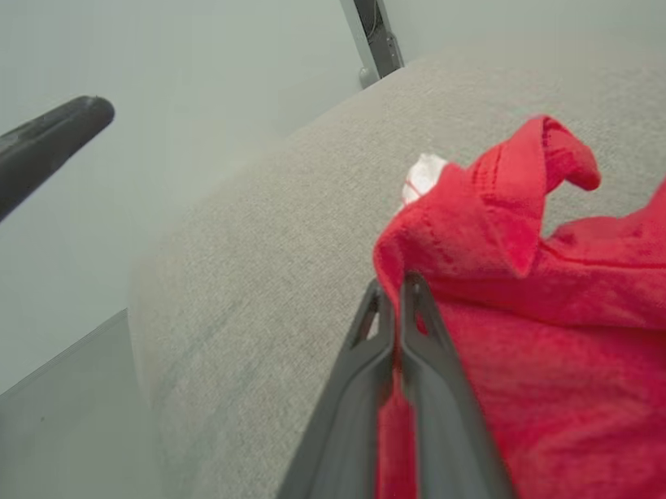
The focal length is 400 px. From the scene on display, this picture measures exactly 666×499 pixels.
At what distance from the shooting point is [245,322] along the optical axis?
0.876 ft

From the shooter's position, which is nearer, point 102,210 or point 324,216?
point 324,216

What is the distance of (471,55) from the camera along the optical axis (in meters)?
0.451

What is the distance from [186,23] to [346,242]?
631mm

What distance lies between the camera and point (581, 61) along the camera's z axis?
0.343 meters

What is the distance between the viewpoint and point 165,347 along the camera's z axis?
293 mm

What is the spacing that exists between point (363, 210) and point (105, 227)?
684 millimetres

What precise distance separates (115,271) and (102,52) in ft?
1.314

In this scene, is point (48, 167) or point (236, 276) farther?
point (236, 276)

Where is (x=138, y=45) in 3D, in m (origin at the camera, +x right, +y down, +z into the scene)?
(-0.317, -0.337, 0.699)

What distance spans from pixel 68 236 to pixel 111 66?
316 mm

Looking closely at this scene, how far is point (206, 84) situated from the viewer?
0.764 metres

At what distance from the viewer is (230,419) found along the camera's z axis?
0.222 m

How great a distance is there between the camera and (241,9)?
0.730m

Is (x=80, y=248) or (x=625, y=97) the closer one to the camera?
(x=625, y=97)

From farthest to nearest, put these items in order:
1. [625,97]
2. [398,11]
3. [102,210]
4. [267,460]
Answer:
[398,11] > [102,210] > [625,97] > [267,460]

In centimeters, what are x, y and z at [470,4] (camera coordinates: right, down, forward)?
(27.0, -48.3, 76.2)

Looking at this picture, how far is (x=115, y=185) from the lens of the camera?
30.85 inches

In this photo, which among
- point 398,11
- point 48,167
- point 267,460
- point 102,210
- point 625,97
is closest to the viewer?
point 48,167

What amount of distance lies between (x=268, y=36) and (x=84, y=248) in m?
0.527

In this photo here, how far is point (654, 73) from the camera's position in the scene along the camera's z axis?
0.289m

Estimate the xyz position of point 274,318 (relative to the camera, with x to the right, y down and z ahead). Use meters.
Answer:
(-0.035, 0.043, 0.256)

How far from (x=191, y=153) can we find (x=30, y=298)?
40.5 cm
